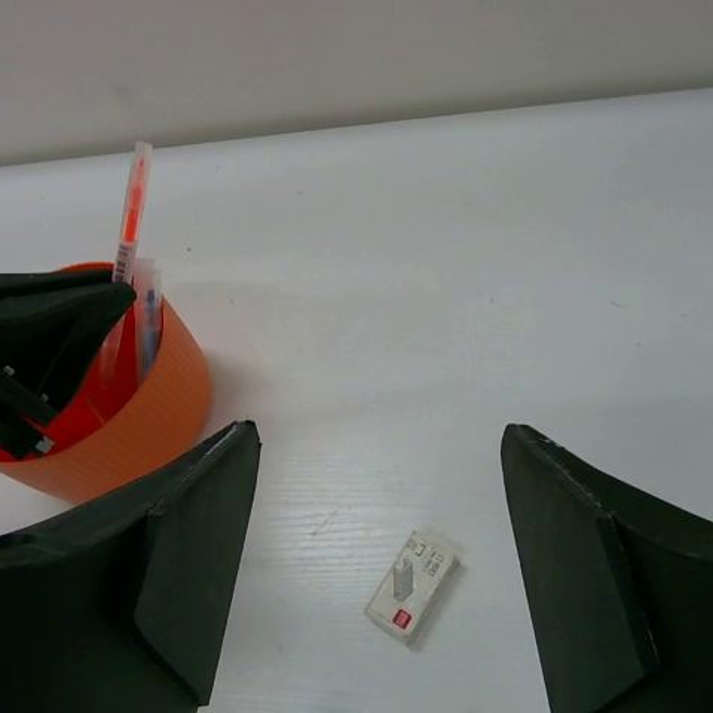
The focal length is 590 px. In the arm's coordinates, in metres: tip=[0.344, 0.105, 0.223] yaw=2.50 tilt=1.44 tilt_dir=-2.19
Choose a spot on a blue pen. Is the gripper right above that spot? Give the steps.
Blue pen: at (147, 320)
Where the gripper would land: (444, 604)
Offset right in the picture ≈ -0.168 m
Offset up in the picture ≈ 0.153 m
Picture right, in the arm's axes = (cos(yaw), sin(yaw)) = (cos(2.50), sin(2.50)) = (-0.801, 0.598)
Picture up, in the arm's axes = (-sin(yaw), cos(yaw)) = (-0.598, -0.801)
Move = offset right · picture right + offset up · picture up = -0.168 · (-0.801, 0.598) + 0.153 · (-0.598, -0.801) = (0.043, -0.223) m
Goal = tip + move = (0.344, 0.105) + (0.043, -0.223) = (0.387, -0.118) m
Length of the move = √(0.043² + (-0.223)²) = 0.227 m
Lined up (within 0.02 m)? 0.227 ≥ 0.02, so no
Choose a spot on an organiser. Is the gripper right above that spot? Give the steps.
Organiser: at (129, 409)
Where the gripper would land: (444, 604)
Offset right in the picture ≈ -0.167 m
Offset up in the picture ≈ 0.093 m
Picture right, in the arm's axes = (cos(yaw), sin(yaw)) = (cos(2.50), sin(2.50)) = (-0.801, 0.598)
Picture up, in the arm's axes = (-sin(yaw), cos(yaw)) = (-0.598, -0.801)
Move = offset right · picture right + offset up · picture up = -0.167 · (-0.801, 0.598) + 0.093 · (-0.598, -0.801) = (0.078, -0.174) m
Goal = tip + move = (0.344, 0.105) + (0.078, -0.174) = (0.422, -0.069) m
Length of the move = √(0.078² + (-0.174)²) = 0.191 m
Lined up (within 0.02 m)? 0.191 ≥ 0.02, so no
